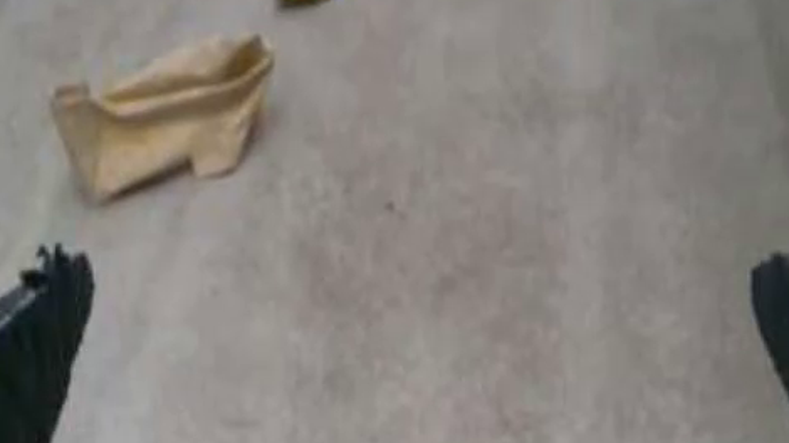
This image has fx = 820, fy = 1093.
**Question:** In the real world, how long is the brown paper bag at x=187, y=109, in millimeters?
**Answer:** about 167 millimeters

